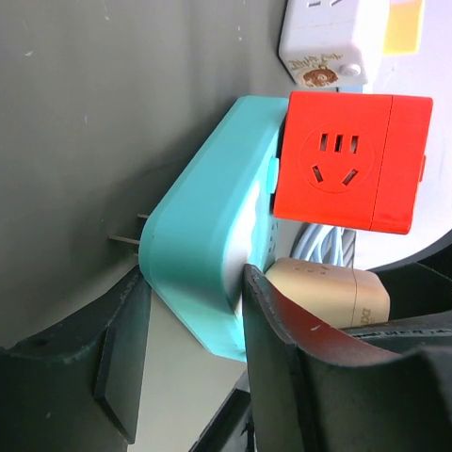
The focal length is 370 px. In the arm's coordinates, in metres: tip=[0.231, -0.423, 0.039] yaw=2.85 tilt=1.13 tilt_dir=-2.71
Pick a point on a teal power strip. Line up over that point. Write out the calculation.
Teal power strip: pixel (213, 225)
Spot straight below the gripper: (143, 262)
Offset right in the image: about -0.012 m, after correcting for the viewing angle (in raw pixels, the point is right of the landing spot)
Offset up in the image: about 0.023 m
Image right, in the arm's axes = (cos(yaw), sin(yaw)) = (cos(2.85), sin(2.85)) = (-0.958, 0.287)
Image up, in the arm's axes = (-sin(yaw), cos(yaw)) = (-0.287, -0.958)
Move = offset right * image right + offset up * image up = -0.012 * (-0.958, 0.287) + 0.023 * (-0.287, -0.958) = (0.005, -0.025) m
Target = tip + move = (0.231, -0.423) + (0.005, -0.025) = (0.236, -0.448) m
Length of the move = sqrt(0.005^2 + (-0.025)^2) = 0.025 m
Already lined up (within 0.02 m)? 0.025 >= 0.02, so no
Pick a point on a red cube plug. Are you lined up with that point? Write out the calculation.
Red cube plug: pixel (351, 159)
Spot straight below the gripper: (143, 262)
Offset right in the image: about 0.049 m
Offset up in the image: about 0.044 m
Image right, in the arm's axes = (cos(yaw), sin(yaw)) = (cos(2.85), sin(2.85)) = (-0.958, 0.287)
Image up, in the arm's axes = (-sin(yaw), cos(yaw)) = (-0.287, -0.958)
Move = offset right * image right + offset up * image up = 0.049 * (-0.958, 0.287) + 0.044 * (-0.287, -0.958) = (-0.060, -0.028) m
Target = tip + move = (0.231, -0.423) + (-0.060, -0.028) = (0.171, -0.451) m
Length of the move = sqrt((-0.060)^2 + (-0.028)^2) = 0.066 m
Lined up (within 0.02 m)? 0.066 >= 0.02, so no
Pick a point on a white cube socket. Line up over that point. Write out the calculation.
White cube socket: pixel (332, 38)
Spot straight below the gripper: (143, 262)
Offset right in the image: about 0.132 m
Offset up in the image: about 0.113 m
Image right, in the arm's axes = (cos(yaw), sin(yaw)) = (cos(2.85), sin(2.85)) = (-0.958, 0.287)
Image up, in the arm's axes = (-sin(yaw), cos(yaw)) = (-0.287, -0.958)
Move = offset right * image right + offset up * image up = 0.132 * (-0.958, 0.287) + 0.113 * (-0.287, -0.958) = (-0.159, -0.070) m
Target = tip + move = (0.231, -0.423) + (-0.159, -0.070) = (0.072, -0.493) m
Length of the move = sqrt((-0.159)^2 + (-0.070)^2) = 0.174 m
Already lined up (within 0.02 m)? 0.174 >= 0.02, so no
